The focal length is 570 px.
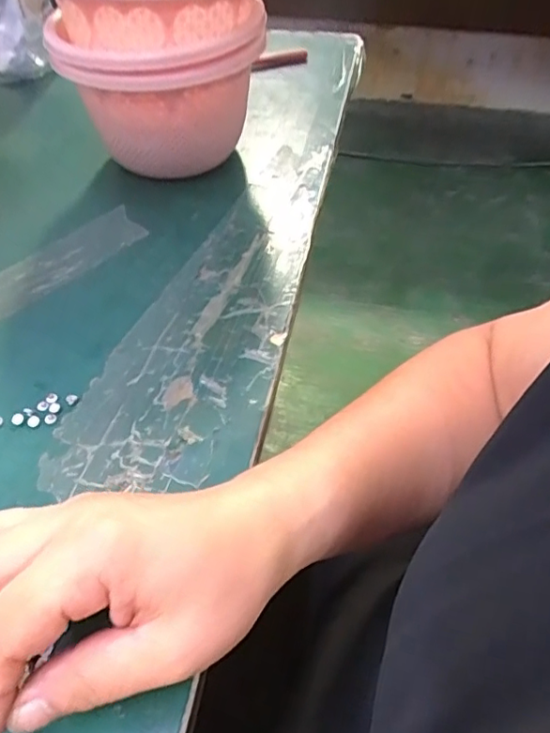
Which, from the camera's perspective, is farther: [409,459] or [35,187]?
[35,187]

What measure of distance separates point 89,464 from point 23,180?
28.0cm

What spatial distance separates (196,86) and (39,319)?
18.1 cm

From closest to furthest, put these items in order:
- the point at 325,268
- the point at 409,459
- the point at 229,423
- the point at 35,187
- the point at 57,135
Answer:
1. the point at 409,459
2. the point at 229,423
3. the point at 35,187
4. the point at 57,135
5. the point at 325,268

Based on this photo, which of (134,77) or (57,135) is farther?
(57,135)

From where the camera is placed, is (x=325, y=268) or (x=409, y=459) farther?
(x=325, y=268)

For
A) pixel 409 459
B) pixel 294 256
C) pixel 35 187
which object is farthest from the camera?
pixel 35 187

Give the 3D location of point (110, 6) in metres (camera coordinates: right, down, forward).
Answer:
(-0.095, -0.207, 0.336)

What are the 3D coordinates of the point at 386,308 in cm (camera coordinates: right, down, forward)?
(26.9, -13.9, 138.9)

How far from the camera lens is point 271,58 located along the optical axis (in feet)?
1.845

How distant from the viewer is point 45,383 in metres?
0.309

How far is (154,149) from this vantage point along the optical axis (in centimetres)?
40.4

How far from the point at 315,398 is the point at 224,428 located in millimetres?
921

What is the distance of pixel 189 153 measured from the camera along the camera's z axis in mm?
414

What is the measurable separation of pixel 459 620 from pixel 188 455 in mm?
145

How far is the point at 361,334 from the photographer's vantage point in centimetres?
133.6

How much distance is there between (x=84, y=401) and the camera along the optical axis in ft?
0.983

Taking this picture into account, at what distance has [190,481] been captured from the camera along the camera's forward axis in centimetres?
26.7

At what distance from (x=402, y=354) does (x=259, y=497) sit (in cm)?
115.6

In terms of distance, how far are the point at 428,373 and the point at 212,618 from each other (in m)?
0.182

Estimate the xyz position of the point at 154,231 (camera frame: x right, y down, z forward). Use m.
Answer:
(-0.084, -0.094, 0.399)

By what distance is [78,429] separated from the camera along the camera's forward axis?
28.8 cm

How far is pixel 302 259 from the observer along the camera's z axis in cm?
37.7
